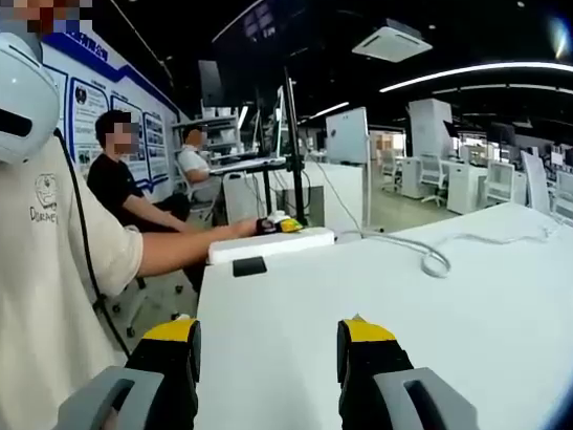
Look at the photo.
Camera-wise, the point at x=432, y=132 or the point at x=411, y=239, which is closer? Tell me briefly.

I'd say the point at x=411, y=239.

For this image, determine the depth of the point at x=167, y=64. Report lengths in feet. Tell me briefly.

Around 8.9 feet.

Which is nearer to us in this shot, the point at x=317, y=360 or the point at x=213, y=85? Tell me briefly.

The point at x=317, y=360 is nearer.

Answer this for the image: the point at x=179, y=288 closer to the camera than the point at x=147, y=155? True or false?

true

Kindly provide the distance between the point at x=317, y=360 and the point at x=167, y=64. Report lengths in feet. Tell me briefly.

About 13.8 feet.

